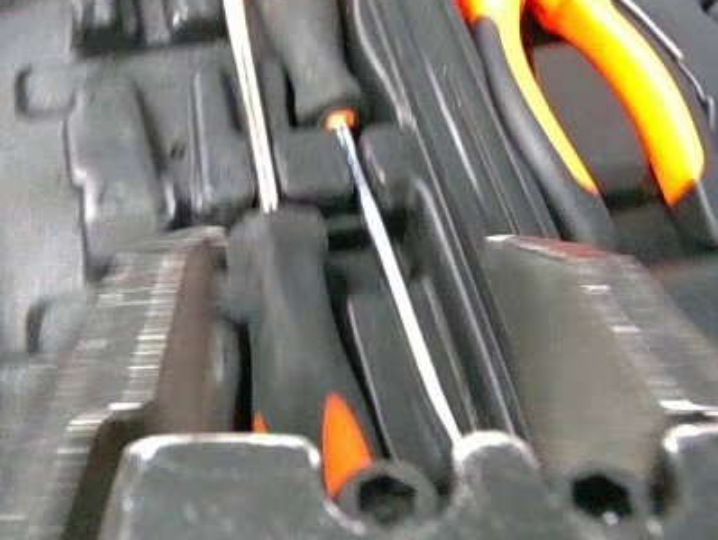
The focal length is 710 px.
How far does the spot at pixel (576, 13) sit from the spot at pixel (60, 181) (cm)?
They're about 13.9 cm apart.
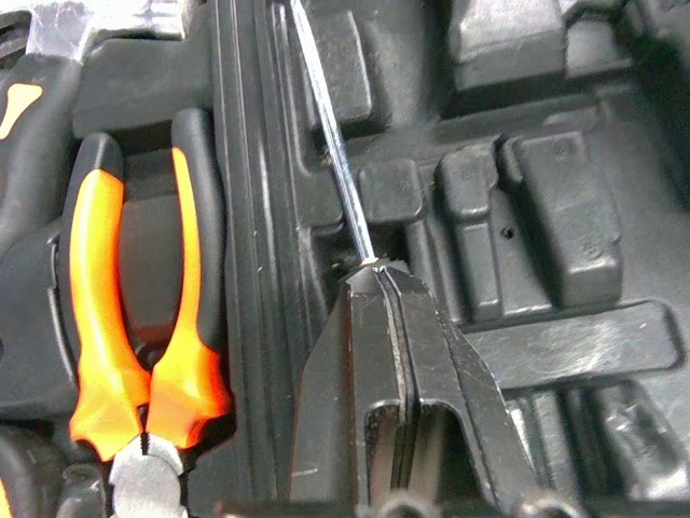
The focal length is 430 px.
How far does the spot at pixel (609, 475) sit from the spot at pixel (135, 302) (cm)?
They're about 13.0 cm apart.
